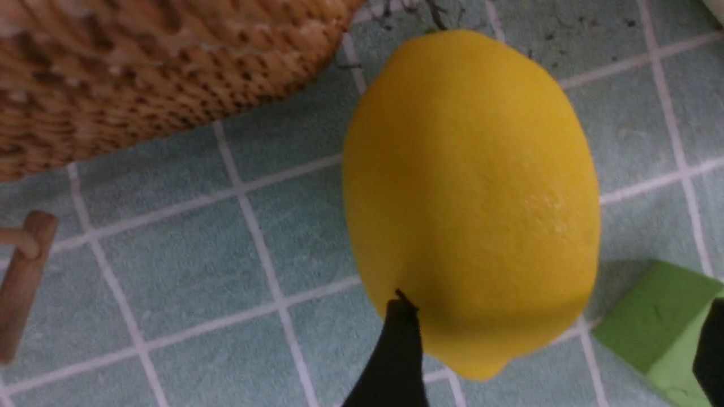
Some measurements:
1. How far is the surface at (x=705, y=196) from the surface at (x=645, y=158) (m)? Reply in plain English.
Estimated: 0.027 metres.
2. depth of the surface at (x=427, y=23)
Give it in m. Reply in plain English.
About 0.174 metres from the camera.
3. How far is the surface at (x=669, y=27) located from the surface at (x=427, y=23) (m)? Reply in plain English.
It's about 0.087 metres.
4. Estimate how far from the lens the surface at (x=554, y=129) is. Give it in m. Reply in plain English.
Its depth is about 0.115 metres.
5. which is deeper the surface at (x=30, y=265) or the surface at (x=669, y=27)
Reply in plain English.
The surface at (x=669, y=27) is the more distant one.
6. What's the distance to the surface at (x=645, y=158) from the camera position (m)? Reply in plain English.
Looks like 0.183 metres.
